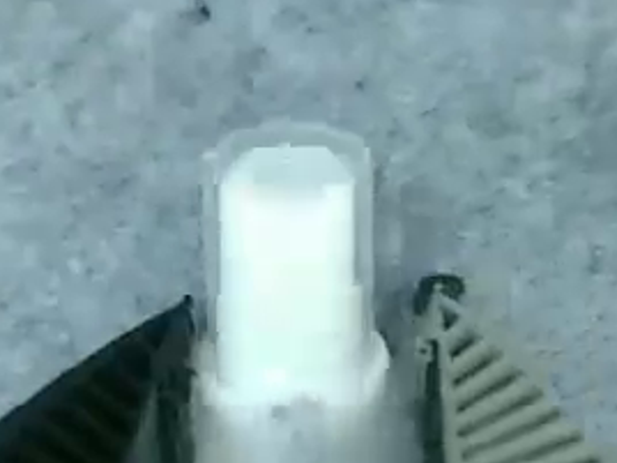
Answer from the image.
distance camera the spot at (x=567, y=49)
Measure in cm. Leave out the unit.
11.3
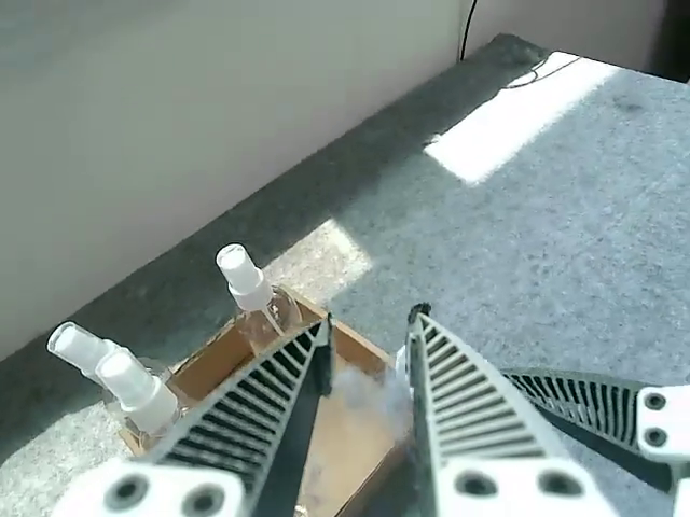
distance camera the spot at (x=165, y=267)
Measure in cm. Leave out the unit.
48.1
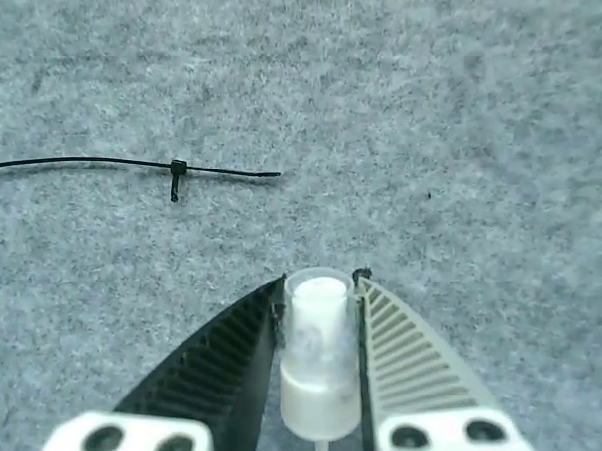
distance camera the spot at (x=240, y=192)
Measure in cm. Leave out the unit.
15.0
